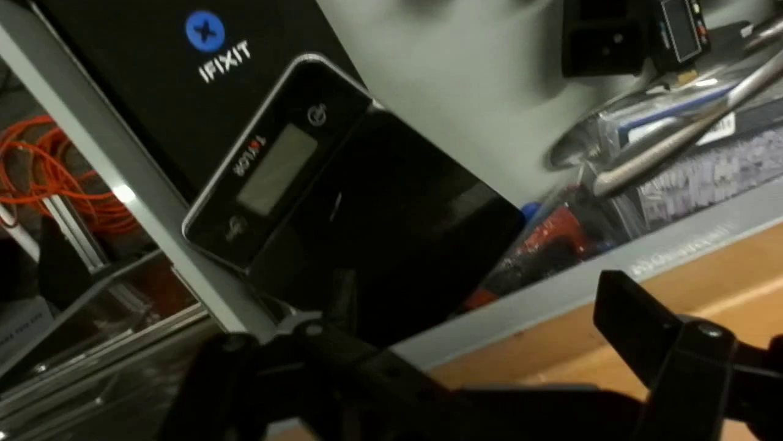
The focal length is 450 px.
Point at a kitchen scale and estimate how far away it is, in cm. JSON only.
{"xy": [359, 228], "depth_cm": 29.6}
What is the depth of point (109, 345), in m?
0.528
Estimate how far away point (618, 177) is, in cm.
28.5
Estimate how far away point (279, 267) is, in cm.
29.8
